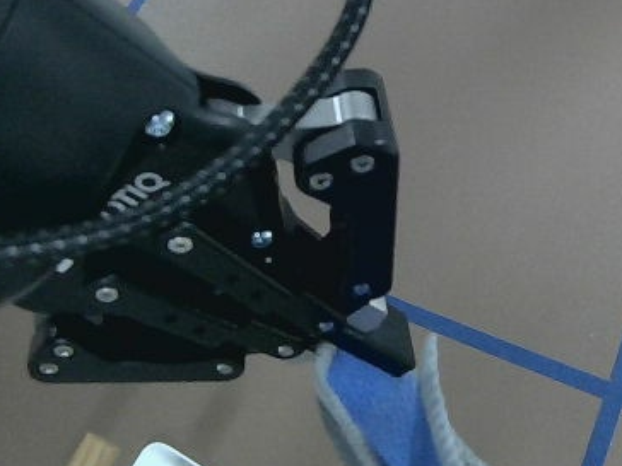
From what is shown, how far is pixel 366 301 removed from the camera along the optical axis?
0.194 m

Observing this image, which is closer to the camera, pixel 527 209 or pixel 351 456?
pixel 351 456

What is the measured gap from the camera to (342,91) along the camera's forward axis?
16.0 centimetres

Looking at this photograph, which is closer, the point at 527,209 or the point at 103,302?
the point at 103,302

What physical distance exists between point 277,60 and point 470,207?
0.568 ft

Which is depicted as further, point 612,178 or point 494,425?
point 612,178

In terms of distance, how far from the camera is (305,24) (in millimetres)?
548

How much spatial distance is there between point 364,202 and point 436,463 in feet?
0.183

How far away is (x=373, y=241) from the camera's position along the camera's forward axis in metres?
0.177

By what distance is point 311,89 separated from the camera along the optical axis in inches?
5.70

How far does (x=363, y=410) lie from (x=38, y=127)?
102 millimetres

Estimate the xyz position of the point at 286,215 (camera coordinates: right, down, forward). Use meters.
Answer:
(-0.006, -0.004, 0.179)

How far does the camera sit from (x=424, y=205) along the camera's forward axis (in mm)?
479

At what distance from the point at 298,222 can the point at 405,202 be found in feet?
1.010

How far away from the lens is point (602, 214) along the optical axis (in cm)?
45.2

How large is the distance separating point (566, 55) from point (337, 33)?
0.394m

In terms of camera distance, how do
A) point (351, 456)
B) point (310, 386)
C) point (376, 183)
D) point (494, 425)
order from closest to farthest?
point (376, 183) → point (351, 456) → point (494, 425) → point (310, 386)

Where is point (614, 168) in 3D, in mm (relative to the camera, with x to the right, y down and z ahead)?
(181, -39, 460)

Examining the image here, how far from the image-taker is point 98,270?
167 mm

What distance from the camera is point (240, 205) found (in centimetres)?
16.8

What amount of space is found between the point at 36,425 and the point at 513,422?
10.85 inches

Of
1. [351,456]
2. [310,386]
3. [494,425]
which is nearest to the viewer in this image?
[351,456]

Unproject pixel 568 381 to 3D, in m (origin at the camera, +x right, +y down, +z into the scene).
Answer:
(0.139, 0.080, 0.424)
